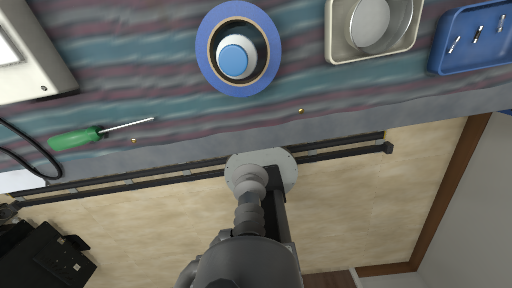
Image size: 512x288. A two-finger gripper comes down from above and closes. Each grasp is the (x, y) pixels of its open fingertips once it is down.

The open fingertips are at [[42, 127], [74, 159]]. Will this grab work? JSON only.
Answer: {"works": false, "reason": "slips"}

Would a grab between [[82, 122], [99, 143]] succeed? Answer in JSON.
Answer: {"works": true}

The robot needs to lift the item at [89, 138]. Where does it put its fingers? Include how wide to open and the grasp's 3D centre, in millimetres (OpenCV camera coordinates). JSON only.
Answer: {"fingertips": [[81, 114], [110, 148]], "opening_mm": 68, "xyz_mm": [-272, -20, 309]}

